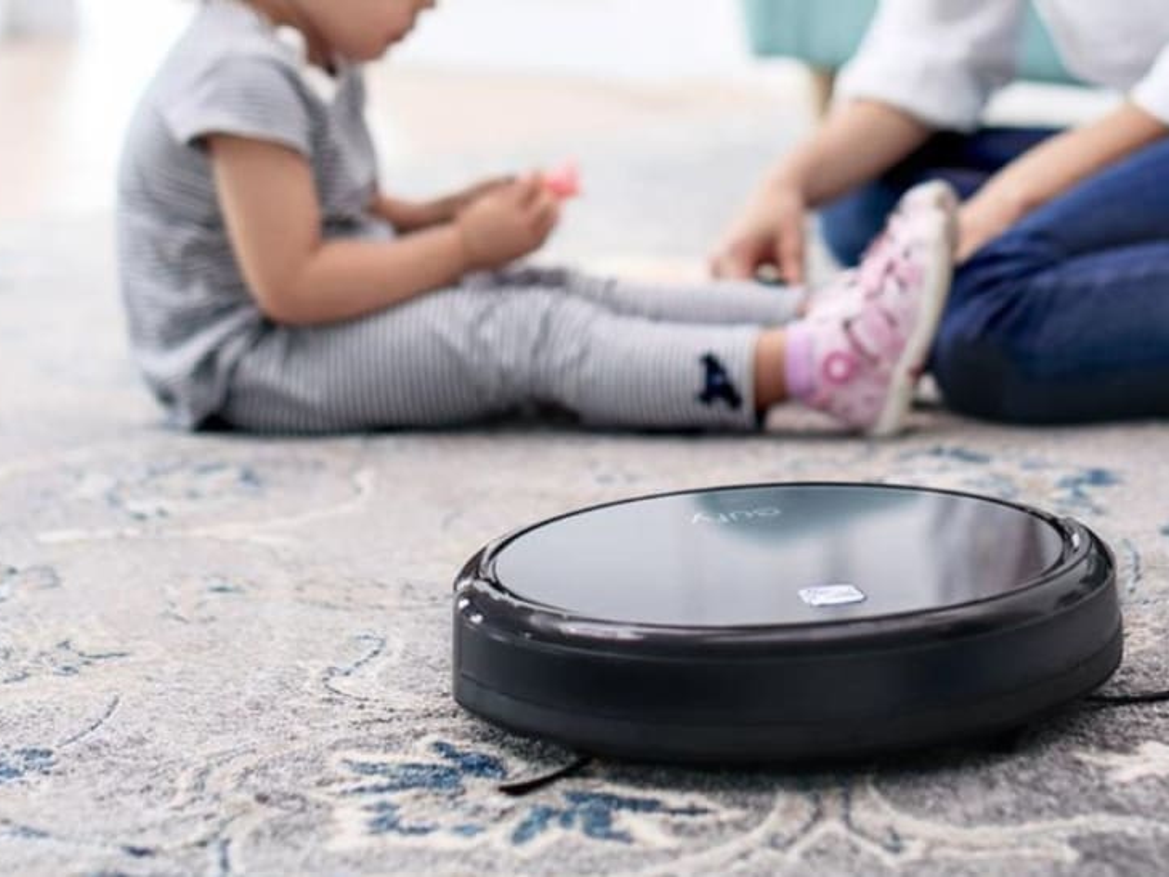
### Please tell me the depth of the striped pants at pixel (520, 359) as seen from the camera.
The striped pants at pixel (520, 359) sits 82.7 inches from the camera.

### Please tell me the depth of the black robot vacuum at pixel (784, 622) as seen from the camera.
The black robot vacuum at pixel (784, 622) sits 55.6 inches from the camera.

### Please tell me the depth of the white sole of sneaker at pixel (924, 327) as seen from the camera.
The white sole of sneaker at pixel (924, 327) sits 79.6 inches from the camera.

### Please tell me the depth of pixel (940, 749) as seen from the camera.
Pixel (940, 749) sits 57.0 inches from the camera.

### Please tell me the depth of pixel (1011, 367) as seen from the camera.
Pixel (1011, 367) sits 81.4 inches from the camera.

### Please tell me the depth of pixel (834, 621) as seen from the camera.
Pixel (834, 621) sits 55.5 inches from the camera.

